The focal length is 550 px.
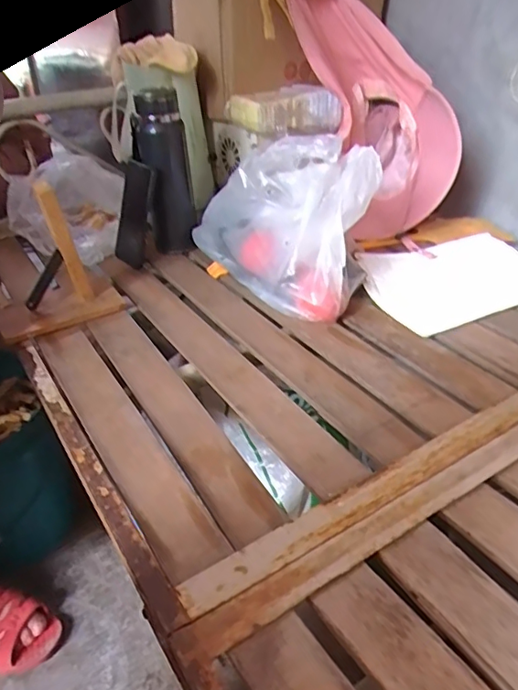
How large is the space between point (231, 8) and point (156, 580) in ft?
3.249

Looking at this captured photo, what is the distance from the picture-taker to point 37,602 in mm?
794

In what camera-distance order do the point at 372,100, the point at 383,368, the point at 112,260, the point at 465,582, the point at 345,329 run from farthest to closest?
the point at 372,100 → the point at 112,260 → the point at 345,329 → the point at 383,368 → the point at 465,582

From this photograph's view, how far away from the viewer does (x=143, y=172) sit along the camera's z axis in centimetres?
92.6

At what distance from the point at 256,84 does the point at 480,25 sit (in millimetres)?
442

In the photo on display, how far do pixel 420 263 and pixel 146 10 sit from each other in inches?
77.70

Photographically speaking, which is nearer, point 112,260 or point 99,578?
point 99,578

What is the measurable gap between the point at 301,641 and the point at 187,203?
2.572ft

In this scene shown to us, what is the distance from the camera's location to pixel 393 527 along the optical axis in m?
0.481

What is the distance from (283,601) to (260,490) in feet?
0.373

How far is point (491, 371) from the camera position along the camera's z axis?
0.671m

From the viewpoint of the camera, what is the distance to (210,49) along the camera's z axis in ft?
3.558

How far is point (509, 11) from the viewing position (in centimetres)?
102.4

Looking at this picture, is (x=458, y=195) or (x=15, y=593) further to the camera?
(x=458, y=195)

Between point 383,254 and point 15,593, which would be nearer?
point 15,593

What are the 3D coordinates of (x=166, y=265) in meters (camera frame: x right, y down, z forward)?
(-0.161, -0.137, 0.949)

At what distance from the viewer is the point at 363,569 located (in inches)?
17.68

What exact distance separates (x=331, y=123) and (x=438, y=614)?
883 mm

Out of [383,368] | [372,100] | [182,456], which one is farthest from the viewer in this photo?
[372,100]

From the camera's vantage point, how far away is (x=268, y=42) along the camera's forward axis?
103.5 cm

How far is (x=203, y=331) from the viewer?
0.762 meters

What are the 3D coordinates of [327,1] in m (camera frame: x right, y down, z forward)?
(0.128, -0.646, 1.029)

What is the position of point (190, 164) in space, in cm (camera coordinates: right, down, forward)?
(-12.9, -34.1, 103.3)
